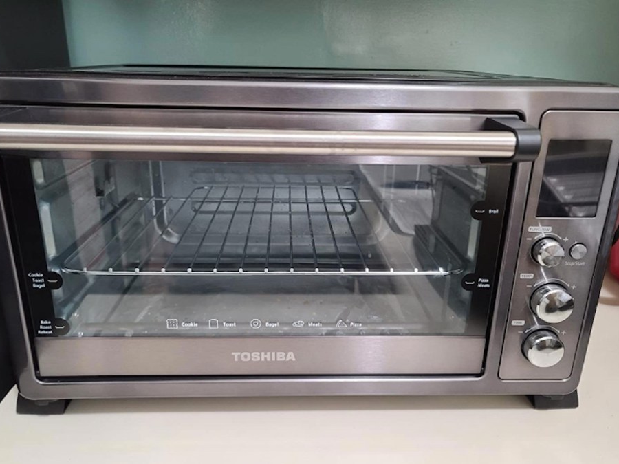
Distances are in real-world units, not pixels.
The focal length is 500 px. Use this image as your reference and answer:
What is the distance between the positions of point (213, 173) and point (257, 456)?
1.13 feet

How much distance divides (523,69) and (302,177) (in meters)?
0.56

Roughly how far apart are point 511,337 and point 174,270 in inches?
16.2

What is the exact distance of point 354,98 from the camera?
1.63 ft

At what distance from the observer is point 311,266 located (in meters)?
0.64

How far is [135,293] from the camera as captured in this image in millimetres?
610

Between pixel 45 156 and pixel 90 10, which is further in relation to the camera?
pixel 90 10

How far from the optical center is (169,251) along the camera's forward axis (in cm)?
67

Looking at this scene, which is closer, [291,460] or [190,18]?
[291,460]

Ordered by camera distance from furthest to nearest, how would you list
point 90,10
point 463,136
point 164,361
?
point 90,10, point 164,361, point 463,136

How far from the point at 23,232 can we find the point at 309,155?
12.4 inches

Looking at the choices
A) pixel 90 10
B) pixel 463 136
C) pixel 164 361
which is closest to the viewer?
pixel 463 136

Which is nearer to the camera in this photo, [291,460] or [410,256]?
[291,460]

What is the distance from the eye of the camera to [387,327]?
0.60m

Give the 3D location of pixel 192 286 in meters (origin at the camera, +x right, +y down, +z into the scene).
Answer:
(-0.15, 0.07, 0.62)

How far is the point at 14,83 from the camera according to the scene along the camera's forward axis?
0.48 meters

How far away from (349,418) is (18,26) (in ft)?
2.21

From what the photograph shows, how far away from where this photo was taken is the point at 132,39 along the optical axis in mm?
881

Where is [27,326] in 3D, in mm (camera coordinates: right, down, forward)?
(-315, 106, 552)

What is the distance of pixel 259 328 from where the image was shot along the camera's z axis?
59 centimetres

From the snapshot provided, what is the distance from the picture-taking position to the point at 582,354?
1.94 feet

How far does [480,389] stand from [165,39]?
2.50 feet

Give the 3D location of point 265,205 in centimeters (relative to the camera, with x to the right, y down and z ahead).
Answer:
(-6, -4, 72)
